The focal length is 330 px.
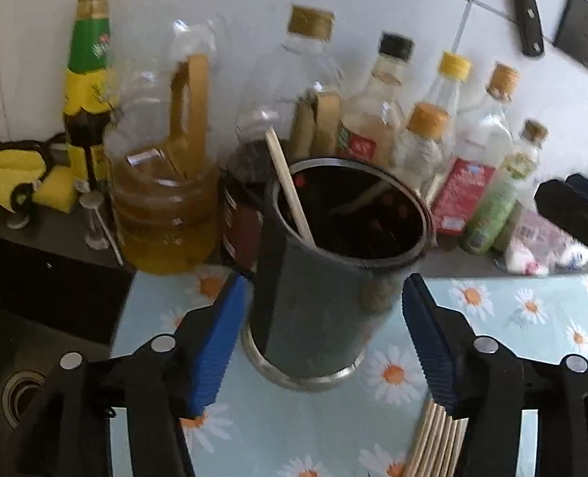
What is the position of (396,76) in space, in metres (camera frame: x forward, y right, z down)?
(0.268, 0.093, -0.149)

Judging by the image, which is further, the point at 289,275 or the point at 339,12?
the point at 339,12

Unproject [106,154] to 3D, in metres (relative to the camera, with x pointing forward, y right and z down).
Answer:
(0.247, -0.163, -0.066)

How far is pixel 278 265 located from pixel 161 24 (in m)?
0.282

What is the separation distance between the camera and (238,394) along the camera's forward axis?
0.836 feet

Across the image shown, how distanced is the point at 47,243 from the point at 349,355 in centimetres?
34.9

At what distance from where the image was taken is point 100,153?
0.995ft

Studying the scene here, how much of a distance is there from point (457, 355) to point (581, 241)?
87 millimetres

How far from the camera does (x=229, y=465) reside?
0.682 ft

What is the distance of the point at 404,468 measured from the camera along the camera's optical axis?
0.218 metres

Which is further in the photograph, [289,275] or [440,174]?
[440,174]

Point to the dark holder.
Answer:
(324, 277)

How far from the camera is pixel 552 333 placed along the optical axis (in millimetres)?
333

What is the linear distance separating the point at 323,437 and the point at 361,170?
216 millimetres

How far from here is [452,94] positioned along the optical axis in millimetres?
275

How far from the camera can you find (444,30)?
27.6cm

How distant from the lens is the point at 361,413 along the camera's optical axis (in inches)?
10.06

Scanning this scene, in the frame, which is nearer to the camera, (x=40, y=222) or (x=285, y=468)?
(x=285, y=468)
